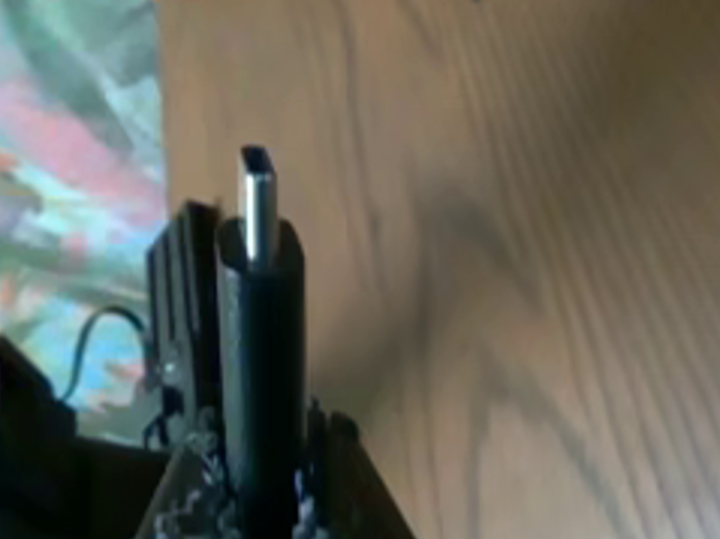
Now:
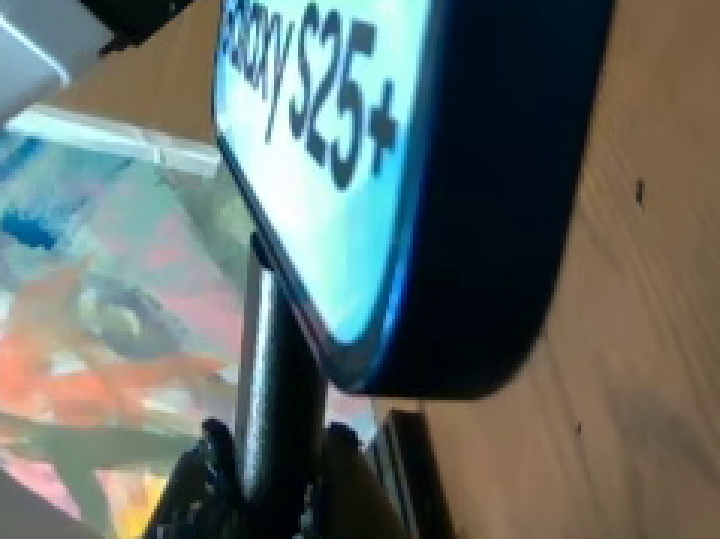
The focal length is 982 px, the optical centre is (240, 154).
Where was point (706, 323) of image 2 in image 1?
[522, 116]
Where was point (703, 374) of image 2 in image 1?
[510, 166]
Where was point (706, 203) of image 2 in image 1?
out of view
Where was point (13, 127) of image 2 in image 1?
out of view
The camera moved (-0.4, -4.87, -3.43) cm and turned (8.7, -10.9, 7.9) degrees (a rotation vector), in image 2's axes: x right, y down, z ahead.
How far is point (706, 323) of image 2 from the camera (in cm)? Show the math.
Same point in image 1: (522, 116)
Lens distortion: small
Corrected for the turn = (522, 116) rotated by (-8.7, 10.9, -7.9) degrees = (741, 213)
Parallax in y = 213 - 323 = -110 px
Pixels from centre = 213 - 154 = 59 px
Depth = (focal length * move down - pixels from centre * move ahead) / parallax = (982 * (-4.87) - 59 * (-3.43)) / (-110) = (-4782.34 - (-202.37)) / (-110) = -4579.97 / (-110) = 41.6 cm
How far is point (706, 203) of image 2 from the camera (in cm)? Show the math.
Same point in image 1: out of view, so can't triangulate
Depth by eye ≈ 43.0 cm
